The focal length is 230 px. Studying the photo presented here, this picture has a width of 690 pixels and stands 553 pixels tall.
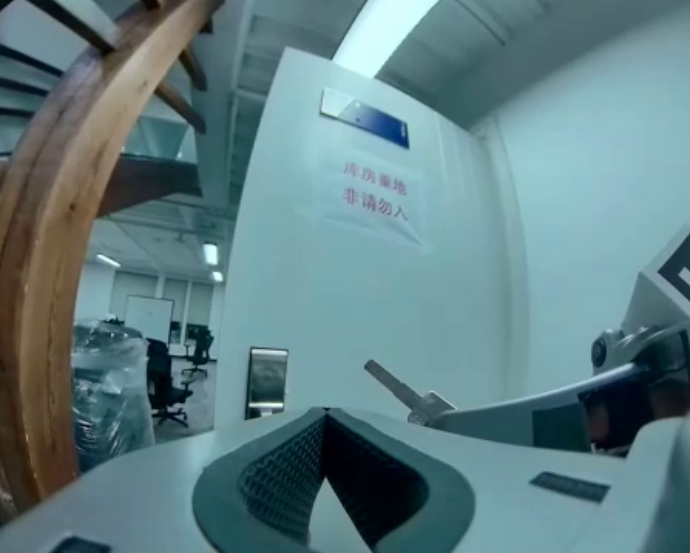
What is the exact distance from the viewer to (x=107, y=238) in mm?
2593

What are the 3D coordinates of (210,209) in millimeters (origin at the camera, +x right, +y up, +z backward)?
(-1361, 716, -2140)

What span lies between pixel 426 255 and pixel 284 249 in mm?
348

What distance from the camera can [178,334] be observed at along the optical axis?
128.12 inches

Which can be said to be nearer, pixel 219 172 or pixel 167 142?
pixel 219 172

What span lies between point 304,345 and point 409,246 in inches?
13.22

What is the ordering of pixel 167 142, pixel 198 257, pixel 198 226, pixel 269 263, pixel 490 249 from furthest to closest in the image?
pixel 198 257 > pixel 198 226 > pixel 167 142 > pixel 490 249 > pixel 269 263

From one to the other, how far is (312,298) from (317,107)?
1.584 feet

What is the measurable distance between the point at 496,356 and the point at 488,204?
0.502 m

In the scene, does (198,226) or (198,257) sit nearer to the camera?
(198,226)

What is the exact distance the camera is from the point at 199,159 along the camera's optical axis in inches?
55.39

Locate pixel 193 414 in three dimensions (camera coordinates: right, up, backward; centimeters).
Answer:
(-183.6, -168.4, -221.7)

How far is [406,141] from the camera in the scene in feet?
2.064

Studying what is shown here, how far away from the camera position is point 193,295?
3417 mm

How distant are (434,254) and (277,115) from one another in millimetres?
511

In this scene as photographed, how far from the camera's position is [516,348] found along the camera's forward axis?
2.143 feet

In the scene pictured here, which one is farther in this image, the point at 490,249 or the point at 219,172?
the point at 219,172

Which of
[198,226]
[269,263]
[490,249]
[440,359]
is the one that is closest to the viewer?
[269,263]

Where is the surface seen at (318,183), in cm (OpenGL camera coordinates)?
(-5.4, 20.3, -48.7)

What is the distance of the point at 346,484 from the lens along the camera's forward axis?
0.078m

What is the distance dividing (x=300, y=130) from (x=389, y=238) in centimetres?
32.7

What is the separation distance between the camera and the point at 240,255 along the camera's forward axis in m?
0.399

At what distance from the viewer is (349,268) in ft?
1.579
